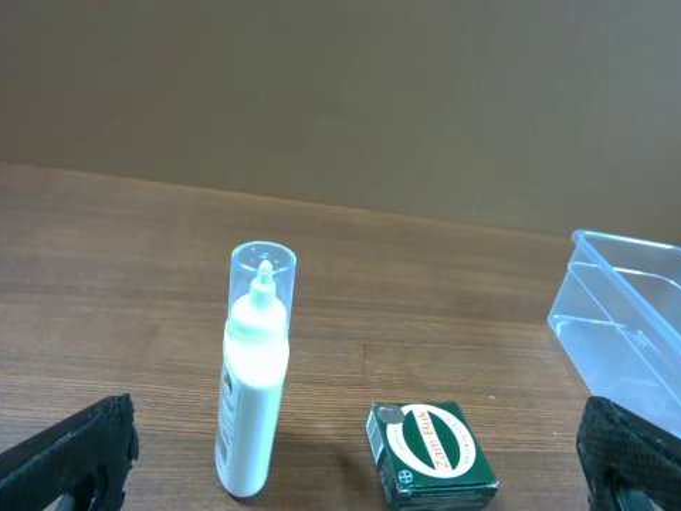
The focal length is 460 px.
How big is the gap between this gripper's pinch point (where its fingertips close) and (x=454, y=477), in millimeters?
198

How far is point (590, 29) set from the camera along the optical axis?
52.8 cm

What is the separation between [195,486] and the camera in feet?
0.85

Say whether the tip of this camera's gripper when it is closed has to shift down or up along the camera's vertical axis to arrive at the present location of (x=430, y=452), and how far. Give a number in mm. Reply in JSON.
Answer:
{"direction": "down", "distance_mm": 84}

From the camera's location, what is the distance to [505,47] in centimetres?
53.4

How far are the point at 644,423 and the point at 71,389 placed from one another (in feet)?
1.06

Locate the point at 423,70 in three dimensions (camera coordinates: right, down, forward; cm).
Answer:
(9.9, -22.0, 54.3)

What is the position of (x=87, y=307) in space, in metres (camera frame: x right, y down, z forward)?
(-0.199, 0.041, 0.370)

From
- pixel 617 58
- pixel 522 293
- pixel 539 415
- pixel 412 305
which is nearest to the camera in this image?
pixel 539 415

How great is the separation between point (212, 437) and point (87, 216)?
0.31 meters

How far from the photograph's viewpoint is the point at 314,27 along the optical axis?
51.4 cm

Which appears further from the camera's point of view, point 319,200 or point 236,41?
point 319,200

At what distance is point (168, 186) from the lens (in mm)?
583

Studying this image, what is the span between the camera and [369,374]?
358 mm

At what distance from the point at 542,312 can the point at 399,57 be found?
331 millimetres

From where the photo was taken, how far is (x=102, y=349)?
33.4cm

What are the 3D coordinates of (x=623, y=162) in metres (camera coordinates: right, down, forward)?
(0.394, -0.129, 0.619)

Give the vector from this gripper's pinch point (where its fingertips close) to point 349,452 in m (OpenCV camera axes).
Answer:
(0.003, 0.092, 0.199)

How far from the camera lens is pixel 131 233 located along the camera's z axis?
475 mm

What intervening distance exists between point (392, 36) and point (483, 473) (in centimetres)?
45.8

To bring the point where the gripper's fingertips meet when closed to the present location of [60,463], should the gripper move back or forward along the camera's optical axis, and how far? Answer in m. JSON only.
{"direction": "back", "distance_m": 0.021}

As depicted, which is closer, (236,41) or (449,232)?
(236,41)

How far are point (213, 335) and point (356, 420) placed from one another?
13.2 cm

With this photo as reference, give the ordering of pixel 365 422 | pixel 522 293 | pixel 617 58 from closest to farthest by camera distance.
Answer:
1. pixel 365 422
2. pixel 522 293
3. pixel 617 58

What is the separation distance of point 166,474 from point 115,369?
93mm

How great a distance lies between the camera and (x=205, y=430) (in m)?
0.29

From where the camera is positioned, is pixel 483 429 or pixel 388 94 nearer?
pixel 483 429
